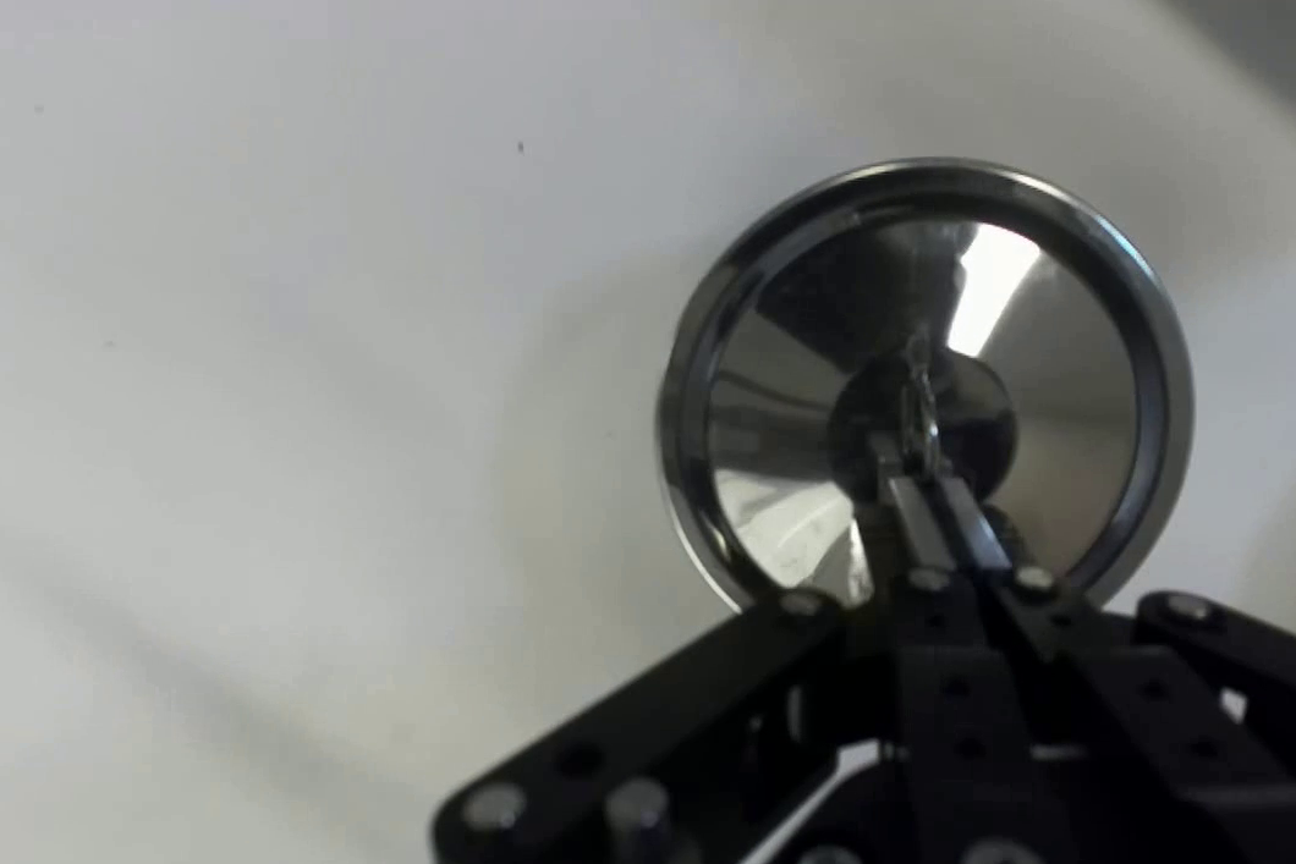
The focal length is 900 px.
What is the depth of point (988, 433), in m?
0.183
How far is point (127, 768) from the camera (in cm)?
22.9
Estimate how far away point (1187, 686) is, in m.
0.100
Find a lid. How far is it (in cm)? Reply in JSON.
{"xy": [945, 252], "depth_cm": 17.3}
